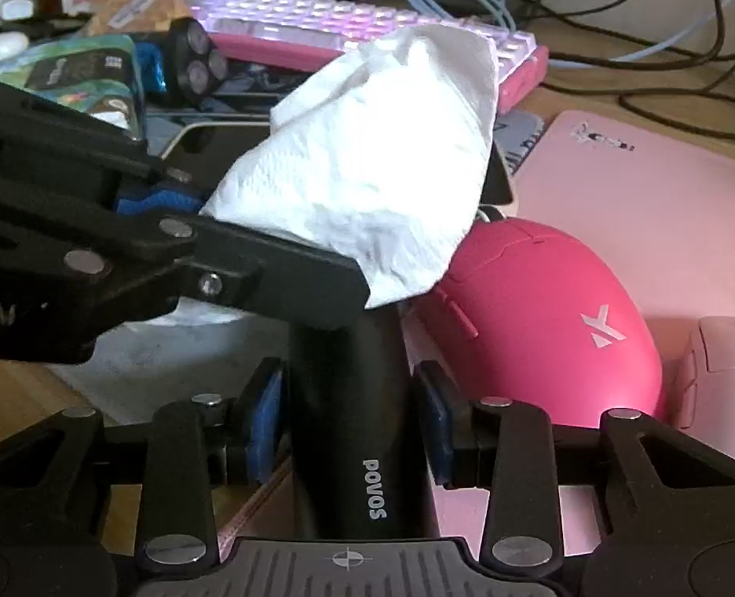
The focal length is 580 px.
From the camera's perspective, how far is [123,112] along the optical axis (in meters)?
0.198

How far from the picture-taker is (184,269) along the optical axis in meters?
0.101

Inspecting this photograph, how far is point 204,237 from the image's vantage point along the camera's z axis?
4.11 inches

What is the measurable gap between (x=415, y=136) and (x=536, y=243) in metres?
0.069

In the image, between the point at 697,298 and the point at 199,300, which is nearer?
the point at 199,300

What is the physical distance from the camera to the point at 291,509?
0.449 feet

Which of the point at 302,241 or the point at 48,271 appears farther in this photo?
the point at 302,241

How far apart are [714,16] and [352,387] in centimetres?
58.2

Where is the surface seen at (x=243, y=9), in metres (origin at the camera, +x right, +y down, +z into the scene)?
(-0.099, -0.229, 0.420)

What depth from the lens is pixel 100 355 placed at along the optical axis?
177 millimetres

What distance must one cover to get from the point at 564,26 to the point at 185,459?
0.602 meters

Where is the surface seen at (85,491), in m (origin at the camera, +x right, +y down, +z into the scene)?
(-0.037, 0.026, 0.069)

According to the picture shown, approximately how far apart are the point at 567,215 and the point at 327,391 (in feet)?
0.581

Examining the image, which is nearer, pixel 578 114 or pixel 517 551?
pixel 517 551

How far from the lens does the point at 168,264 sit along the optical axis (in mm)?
97

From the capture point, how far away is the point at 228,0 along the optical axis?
16.93 inches

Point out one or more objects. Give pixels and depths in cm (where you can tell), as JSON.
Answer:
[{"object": "magenta mouse", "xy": [546, 316], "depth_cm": 15.0}, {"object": "lit pink keyboard", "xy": [357, 34]}]

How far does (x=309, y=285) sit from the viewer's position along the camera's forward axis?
0.389 feet
